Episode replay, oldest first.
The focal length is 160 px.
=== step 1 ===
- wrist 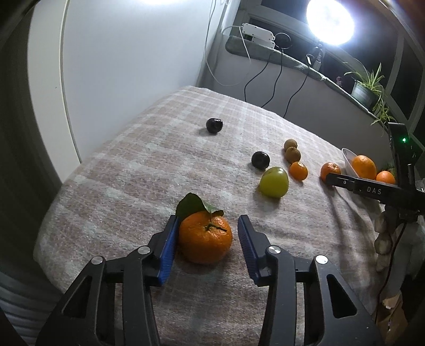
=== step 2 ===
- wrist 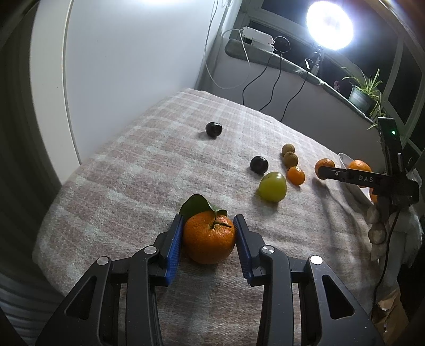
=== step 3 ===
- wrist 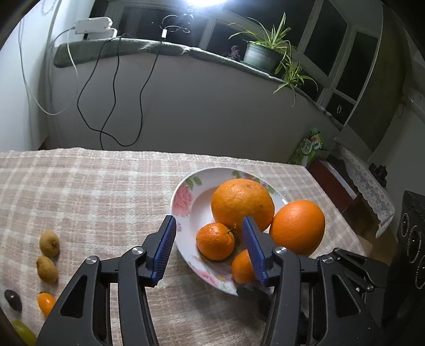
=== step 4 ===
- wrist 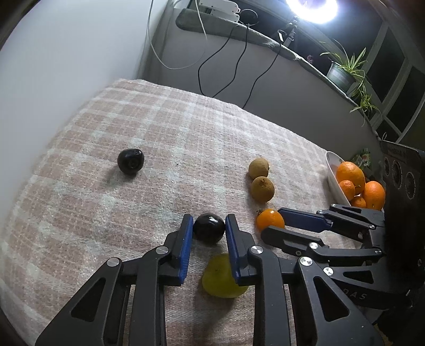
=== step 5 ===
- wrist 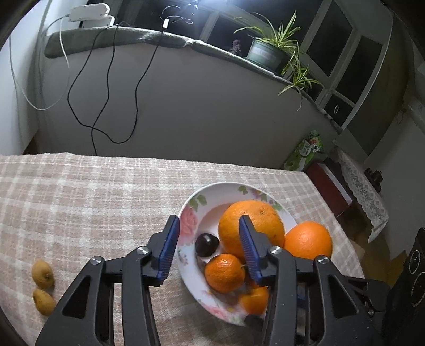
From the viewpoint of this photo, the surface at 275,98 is 0.545 m away.
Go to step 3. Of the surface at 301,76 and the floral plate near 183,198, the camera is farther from the surface at 301,76.
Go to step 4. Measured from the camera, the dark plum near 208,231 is 0.116 m away.
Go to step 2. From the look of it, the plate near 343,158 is 0.321 m from the camera.
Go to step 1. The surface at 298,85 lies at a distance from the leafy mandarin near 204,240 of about 0.697 m.
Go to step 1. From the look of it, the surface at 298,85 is 0.519 m from the camera.
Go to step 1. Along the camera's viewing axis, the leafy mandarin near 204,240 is 0.095 m out.
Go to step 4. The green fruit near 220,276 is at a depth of 0.088 m.
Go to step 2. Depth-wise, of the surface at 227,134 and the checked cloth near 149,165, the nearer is the checked cloth near 149,165.
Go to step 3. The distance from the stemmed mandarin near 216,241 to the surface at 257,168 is 0.235 m.
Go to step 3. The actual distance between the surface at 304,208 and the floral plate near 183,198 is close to 0.134 m.
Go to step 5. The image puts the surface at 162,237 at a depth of 0.090 m.
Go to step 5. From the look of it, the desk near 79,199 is 0.149 m from the camera.
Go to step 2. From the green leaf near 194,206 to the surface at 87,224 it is 0.093 m.
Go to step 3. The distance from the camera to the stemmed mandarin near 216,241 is 0.139 m.
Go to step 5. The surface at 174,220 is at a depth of 0.110 m.
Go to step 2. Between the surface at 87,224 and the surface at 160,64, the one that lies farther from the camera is the surface at 160,64.
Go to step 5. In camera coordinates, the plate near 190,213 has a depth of 0.167 m.
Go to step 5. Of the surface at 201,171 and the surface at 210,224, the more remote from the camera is the surface at 201,171.
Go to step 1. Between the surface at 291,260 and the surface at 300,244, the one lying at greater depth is the surface at 300,244.
